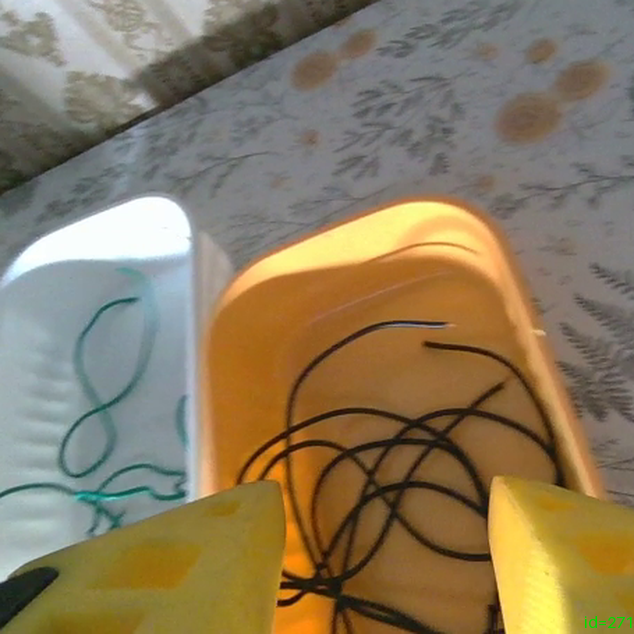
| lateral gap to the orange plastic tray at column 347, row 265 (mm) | 18 to the left |
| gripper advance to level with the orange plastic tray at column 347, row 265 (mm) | 215 |
